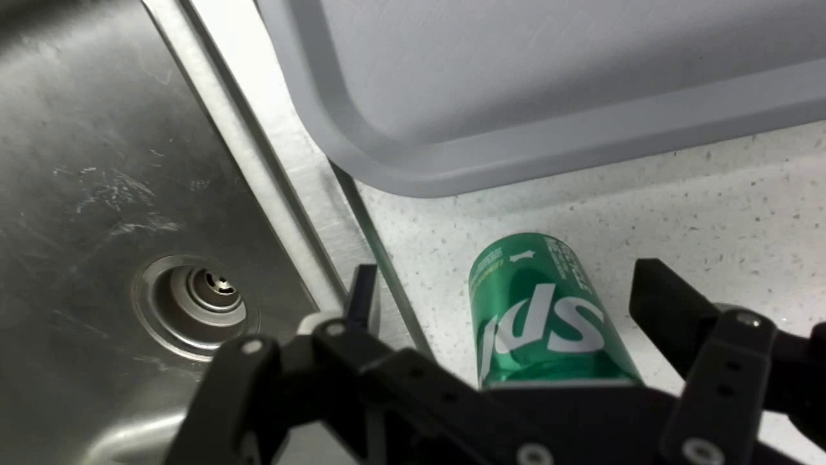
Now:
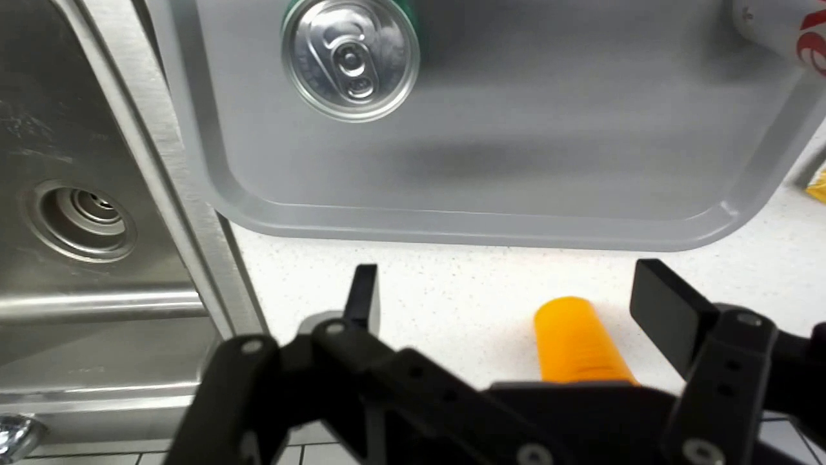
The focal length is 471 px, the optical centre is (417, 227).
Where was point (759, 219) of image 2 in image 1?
out of view
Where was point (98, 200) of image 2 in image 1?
[216, 286]
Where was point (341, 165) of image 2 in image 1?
[528, 38]
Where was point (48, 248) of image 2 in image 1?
[169, 353]
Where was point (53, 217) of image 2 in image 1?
[168, 311]
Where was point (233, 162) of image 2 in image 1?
[356, 85]
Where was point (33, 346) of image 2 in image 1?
out of view
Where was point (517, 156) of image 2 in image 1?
out of view
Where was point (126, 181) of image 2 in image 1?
[237, 241]
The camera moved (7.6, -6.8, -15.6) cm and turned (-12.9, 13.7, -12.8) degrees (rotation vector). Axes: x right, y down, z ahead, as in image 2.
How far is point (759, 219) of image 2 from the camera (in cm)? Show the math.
In image 1: out of view, so can't triangulate
Depth by eye ≈ 38.3 cm
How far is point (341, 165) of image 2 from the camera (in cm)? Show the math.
In image 1: (528, 38)
Lens distortion: small
Without the rotation = (528, 38) rotated by (12.9, -13.7, 12.8) degrees = (474, -68)
Parallax in y = -68 - 165 = -233 px
Pixels from centre = -68 - 227 = -295 px
Depth = (focal length · move down - pixels from centre · move ahead) / parallax = (471 · (-6.8) - (-295) · (-15.6)) / (-233) = (-3202.8 - 4602) / (-233) = -7804.8 / (-233) = 33.5 cm
